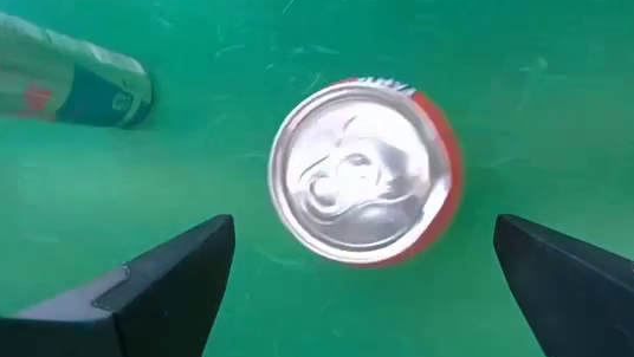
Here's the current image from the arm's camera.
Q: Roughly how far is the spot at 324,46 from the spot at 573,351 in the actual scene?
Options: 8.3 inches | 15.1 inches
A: 8.3 inches
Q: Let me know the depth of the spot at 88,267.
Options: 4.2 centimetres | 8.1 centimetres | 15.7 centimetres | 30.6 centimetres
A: 30.6 centimetres
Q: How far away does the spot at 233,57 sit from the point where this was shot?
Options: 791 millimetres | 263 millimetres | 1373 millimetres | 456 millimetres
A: 263 millimetres
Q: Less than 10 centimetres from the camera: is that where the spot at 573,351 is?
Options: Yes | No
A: Yes
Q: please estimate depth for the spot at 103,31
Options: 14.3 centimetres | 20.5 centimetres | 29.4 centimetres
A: 29.4 centimetres
